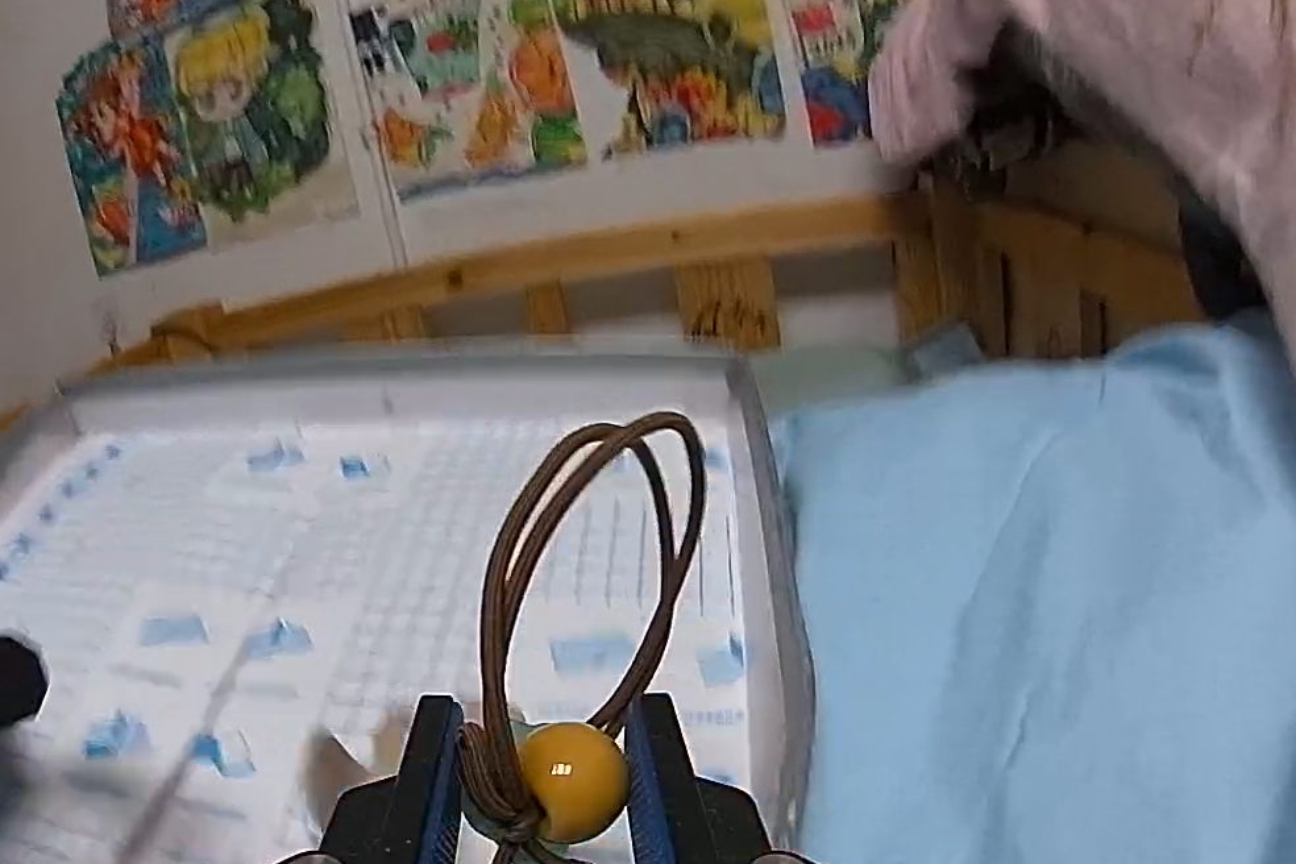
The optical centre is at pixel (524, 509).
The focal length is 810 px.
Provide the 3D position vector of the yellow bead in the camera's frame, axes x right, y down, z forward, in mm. (5, 35, 102)
